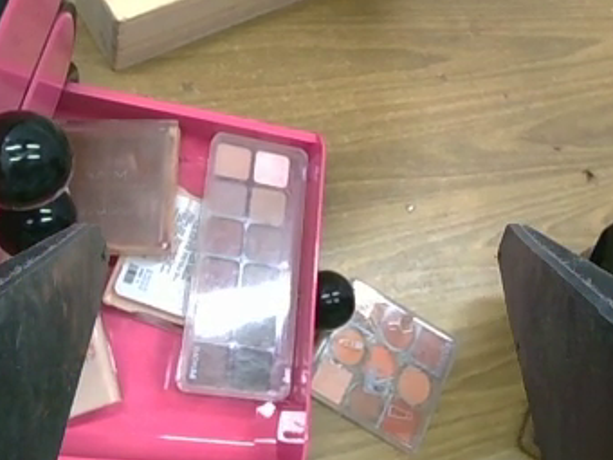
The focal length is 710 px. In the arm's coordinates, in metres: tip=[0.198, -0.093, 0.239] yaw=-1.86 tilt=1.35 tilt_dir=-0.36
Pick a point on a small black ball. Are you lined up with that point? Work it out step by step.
Small black ball: pixel (20, 154)
Where the gripper would land, going straight down: (191, 384)
Gap right in the image ≈ -0.068 m
Gap up in the image ≈ 0.043 m
Image right, in the arm's axes = (cos(yaw), sin(yaw)) = (cos(-1.86), sin(-1.86)) = (-0.285, -0.958)
Image up, in the arm's axes = (-sin(yaw), cos(yaw)) = (0.958, -0.285)
Move = gap right · image right + gap up · image up = -0.068 · (-0.285, -0.958) + 0.043 · (0.958, -0.285) = (0.061, 0.053) m
New position = tip + move = (0.198, -0.093) + (0.061, 0.053) = (0.259, -0.040) m
Length of the move = √(0.061² + 0.053²) = 0.081 m
Lined up (within 0.02 m)? 0.081 ≥ 0.02, so no
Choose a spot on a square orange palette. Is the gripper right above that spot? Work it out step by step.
Square orange palette: pixel (384, 365)
Where the gripper would land, going straight down: (191, 384)
Gap right in the image ≈ 0.102 m
Gap up in the image ≈ 0.017 m
Image right, in the arm's axes = (cos(yaw), sin(yaw)) = (cos(-1.86), sin(-1.86)) = (-0.285, -0.958)
Image up, in the arm's axes = (-sin(yaw), cos(yaw)) = (0.958, -0.285)
Move = gap right · image right + gap up · image up = 0.102 · (-0.285, -0.958) + 0.017 · (0.958, -0.285) = (-0.013, -0.103) m
New position = tip + move = (0.198, -0.093) + (-0.013, -0.103) = (0.185, -0.196) m
Length of the move = √((-0.013)² + (-0.103)²) = 0.104 m
Lined up (within 0.02 m)? 0.104 ≥ 0.02, so no
